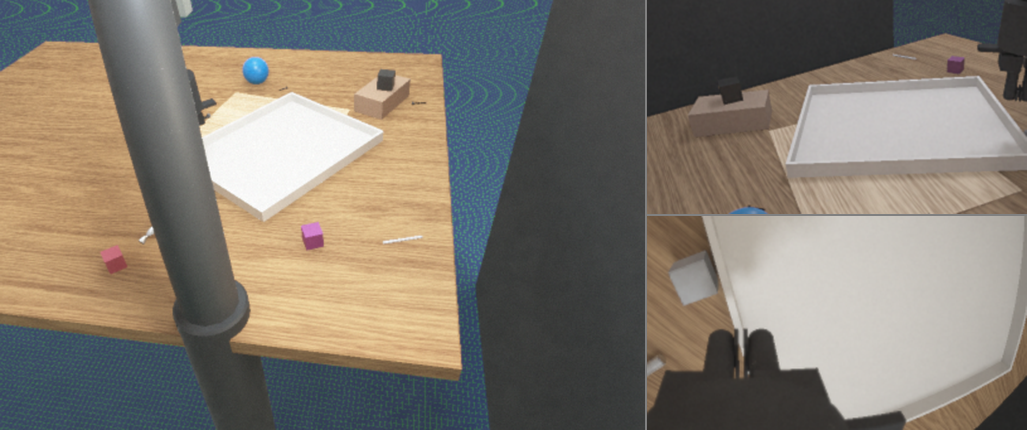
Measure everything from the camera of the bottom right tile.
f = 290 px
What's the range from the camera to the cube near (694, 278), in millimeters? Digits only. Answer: 146
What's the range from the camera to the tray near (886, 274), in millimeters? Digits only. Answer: 209
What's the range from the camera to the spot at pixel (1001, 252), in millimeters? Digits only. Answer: 246
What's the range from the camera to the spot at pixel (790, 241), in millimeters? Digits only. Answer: 173
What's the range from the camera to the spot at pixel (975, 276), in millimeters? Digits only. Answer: 246
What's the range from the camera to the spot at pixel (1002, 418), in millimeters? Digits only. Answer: 575
